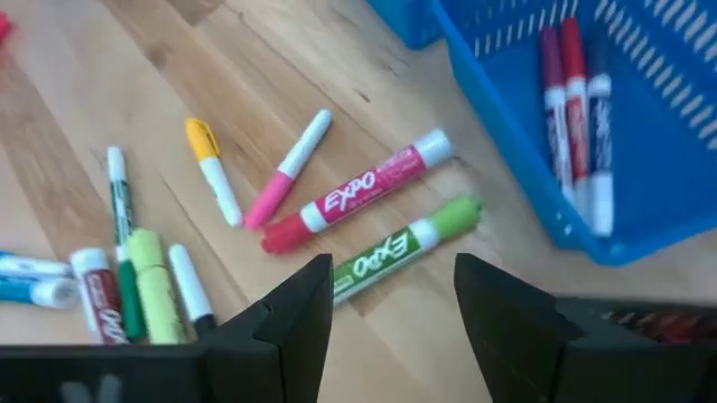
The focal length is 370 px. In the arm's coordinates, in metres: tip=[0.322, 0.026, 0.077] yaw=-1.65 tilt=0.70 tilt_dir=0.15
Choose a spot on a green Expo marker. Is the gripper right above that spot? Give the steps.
Green Expo marker: pixel (406, 246)
Where the gripper would land: (412, 292)
Error right in the image ≈ -0.002 m
Error up in the image ≈ 0.022 m
Image right, in the arm's axes = (cos(yaw), sin(yaw)) = (cos(-1.65), sin(-1.65)) = (-0.079, -0.997)
Image up, in the arm's axes = (-sin(yaw), cos(yaw)) = (0.997, -0.079)
Move = error right * image right + error up * image up = -0.002 * (-0.079, -0.997) + 0.022 * (0.997, -0.079) = (0.022, 0.000) m
New position = tip + move = (0.322, 0.026) + (0.022, 0.000) = (0.344, 0.026) m
Distance to move = sqrt(0.022^2 + 0.000^2) = 0.022 m
Lined up (within 0.02 m)? 0.022 >= 0.02, so no
